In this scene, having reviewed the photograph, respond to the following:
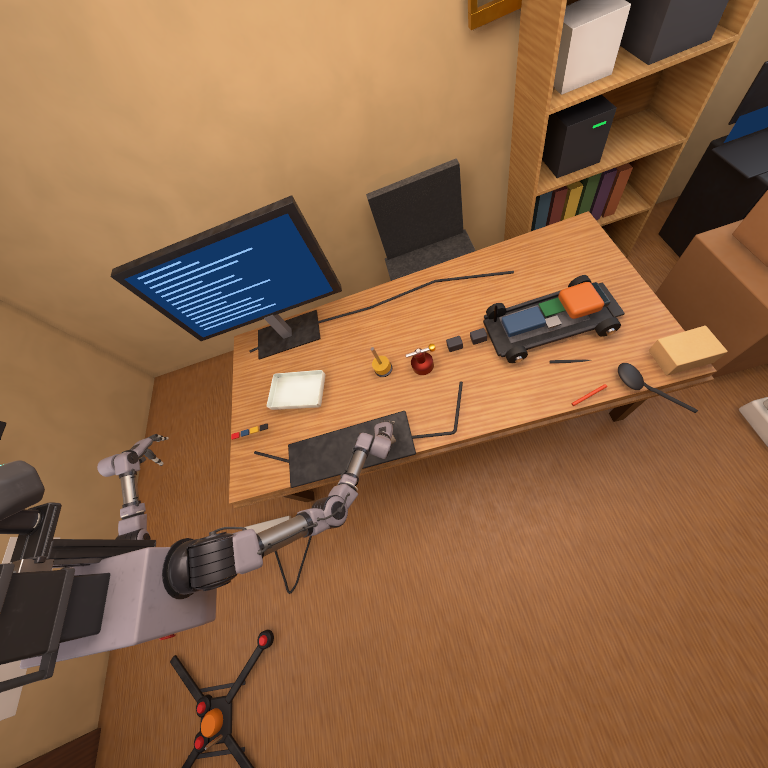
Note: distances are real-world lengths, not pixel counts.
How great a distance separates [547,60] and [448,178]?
66.7 cm

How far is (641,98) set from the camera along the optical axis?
71.20 inches

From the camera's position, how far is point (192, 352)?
301.1 centimetres

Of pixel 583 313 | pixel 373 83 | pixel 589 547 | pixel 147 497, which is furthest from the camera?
pixel 147 497

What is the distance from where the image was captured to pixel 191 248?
1.358 m

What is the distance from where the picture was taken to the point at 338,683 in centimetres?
179.6

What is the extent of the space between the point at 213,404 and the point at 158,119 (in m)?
1.999

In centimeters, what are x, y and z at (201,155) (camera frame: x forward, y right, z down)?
(170.7, -95.1, -119.0)

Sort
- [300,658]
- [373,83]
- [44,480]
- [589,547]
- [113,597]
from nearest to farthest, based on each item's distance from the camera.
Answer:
[113,597] → [373,83] → [589,547] → [300,658] → [44,480]

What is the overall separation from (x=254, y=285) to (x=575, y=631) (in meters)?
2.325

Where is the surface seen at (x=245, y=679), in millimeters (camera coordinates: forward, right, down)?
(1921, -812, 1732)

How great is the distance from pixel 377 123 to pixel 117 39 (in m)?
1.117

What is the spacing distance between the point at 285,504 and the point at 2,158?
2353 mm

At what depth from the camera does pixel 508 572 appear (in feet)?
5.933

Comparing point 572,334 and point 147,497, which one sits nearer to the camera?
point 572,334

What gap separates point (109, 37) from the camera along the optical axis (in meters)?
1.305

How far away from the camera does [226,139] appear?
1.668m

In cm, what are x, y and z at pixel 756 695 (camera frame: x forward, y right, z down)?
(139.9, 159.0, 133.0)

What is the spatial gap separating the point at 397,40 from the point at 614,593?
2.835 meters

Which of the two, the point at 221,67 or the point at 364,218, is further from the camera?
the point at 364,218

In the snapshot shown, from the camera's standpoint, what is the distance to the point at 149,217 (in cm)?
192.2

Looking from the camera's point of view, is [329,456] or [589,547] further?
[589,547]

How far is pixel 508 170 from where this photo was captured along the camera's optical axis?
6.880 feet
